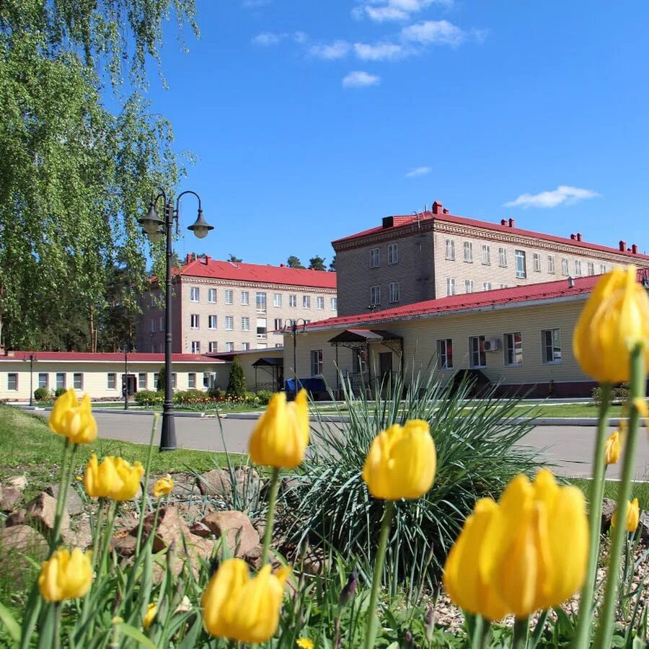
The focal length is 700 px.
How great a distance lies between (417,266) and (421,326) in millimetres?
14511

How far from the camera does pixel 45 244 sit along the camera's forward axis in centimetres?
1459

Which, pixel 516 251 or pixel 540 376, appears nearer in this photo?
pixel 540 376

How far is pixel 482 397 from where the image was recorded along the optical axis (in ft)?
18.0

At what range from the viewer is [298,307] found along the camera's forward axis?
77000mm

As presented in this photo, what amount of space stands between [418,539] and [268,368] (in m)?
49.0

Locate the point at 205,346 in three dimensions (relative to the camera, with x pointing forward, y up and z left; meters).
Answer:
(70.19, -2.21, 11.94)

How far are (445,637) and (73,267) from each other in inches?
626

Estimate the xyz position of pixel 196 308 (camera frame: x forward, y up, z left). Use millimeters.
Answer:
(69125, 1537, 12692)

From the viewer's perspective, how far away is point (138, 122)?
58.7ft

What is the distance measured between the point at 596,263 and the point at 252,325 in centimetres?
3426

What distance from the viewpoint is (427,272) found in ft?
158

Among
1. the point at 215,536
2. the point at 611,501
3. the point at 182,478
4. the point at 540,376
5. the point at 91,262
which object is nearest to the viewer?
the point at 215,536

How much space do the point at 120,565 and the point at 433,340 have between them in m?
32.2

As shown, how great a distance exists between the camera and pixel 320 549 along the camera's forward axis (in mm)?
4574

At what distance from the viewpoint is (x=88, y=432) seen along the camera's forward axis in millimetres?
1528

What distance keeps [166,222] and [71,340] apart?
6771cm

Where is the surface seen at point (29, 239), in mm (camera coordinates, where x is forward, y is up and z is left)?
(14633, 1779, 6183)

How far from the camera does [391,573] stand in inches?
153

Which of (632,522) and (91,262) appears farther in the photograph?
(91,262)

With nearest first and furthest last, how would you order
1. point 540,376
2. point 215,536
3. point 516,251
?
point 215,536
point 540,376
point 516,251

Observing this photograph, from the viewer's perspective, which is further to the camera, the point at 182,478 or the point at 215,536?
the point at 182,478

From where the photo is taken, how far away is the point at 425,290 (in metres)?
48.2
